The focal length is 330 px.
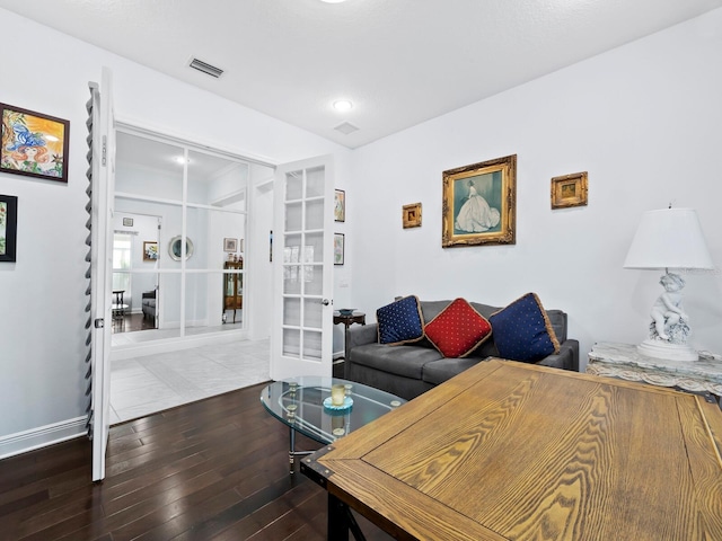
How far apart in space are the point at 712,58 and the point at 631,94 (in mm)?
411

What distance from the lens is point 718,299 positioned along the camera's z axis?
6.84 feet

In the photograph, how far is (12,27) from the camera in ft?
7.05

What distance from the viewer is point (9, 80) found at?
2135 millimetres

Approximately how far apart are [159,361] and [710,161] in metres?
5.41

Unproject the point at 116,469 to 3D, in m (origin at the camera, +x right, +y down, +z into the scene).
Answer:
(-1.41, 1.15, 1.90)

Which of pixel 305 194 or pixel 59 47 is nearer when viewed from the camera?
pixel 59 47

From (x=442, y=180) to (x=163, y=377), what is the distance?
3597mm

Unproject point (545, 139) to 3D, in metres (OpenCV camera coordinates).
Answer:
(1.57, -1.12, 2.80)

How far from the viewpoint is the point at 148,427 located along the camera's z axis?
2389mm

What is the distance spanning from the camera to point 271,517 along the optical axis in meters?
1.56

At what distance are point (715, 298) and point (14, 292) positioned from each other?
4.52m

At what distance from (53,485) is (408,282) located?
3.16 metres

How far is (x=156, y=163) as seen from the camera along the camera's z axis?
525 cm

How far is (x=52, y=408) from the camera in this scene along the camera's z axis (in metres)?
2.26

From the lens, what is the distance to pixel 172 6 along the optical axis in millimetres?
2104

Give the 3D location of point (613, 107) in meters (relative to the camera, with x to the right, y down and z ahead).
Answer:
(1.89, -1.22, 2.47)

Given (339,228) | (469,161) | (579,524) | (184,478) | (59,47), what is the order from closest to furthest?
(579,524)
(184,478)
(59,47)
(469,161)
(339,228)

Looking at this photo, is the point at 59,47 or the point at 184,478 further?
the point at 59,47

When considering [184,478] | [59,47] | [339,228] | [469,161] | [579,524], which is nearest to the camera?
[579,524]

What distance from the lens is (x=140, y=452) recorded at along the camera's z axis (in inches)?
81.7

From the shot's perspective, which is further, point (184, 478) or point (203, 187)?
point (203, 187)

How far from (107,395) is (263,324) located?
11.6 ft
